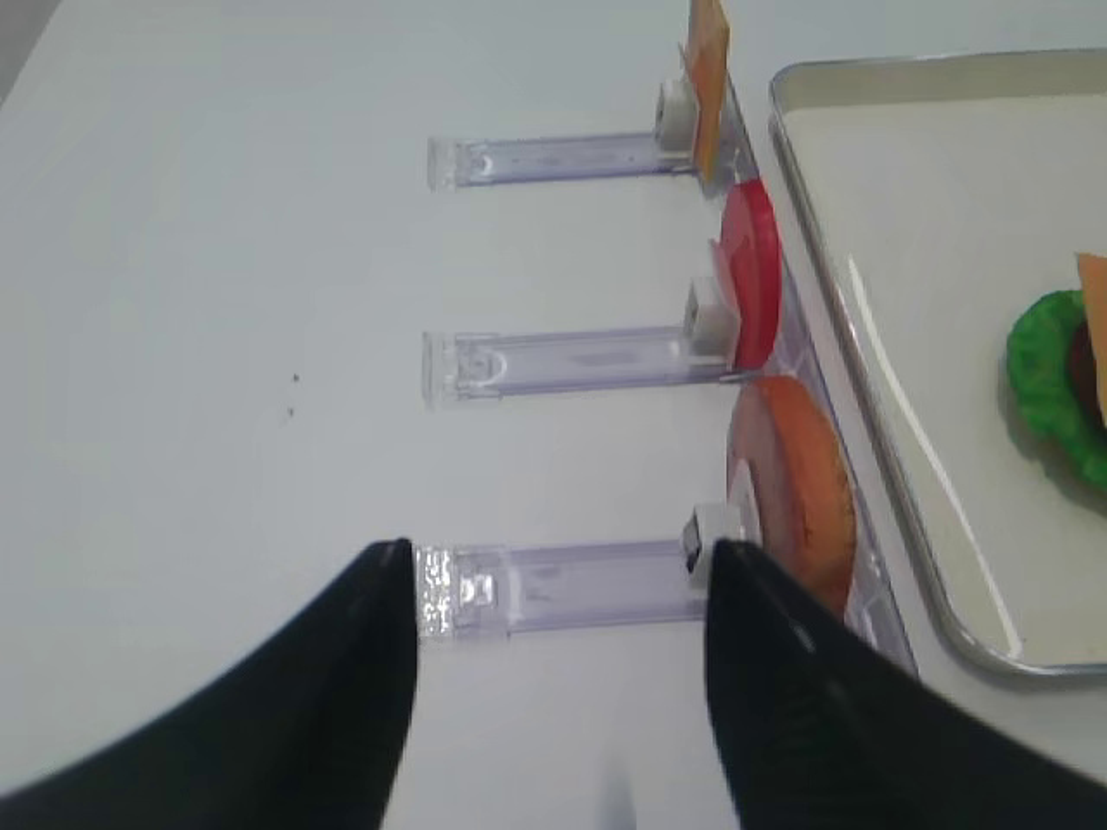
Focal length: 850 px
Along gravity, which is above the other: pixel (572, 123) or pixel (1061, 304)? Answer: Pixel (1061, 304)
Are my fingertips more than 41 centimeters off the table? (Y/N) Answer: N
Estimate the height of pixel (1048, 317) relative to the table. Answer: 2.3 centimeters
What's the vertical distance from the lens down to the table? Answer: 32.6 centimeters
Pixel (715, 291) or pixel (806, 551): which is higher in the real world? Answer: Pixel (806, 551)
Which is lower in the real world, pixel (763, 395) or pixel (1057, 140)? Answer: Pixel (1057, 140)
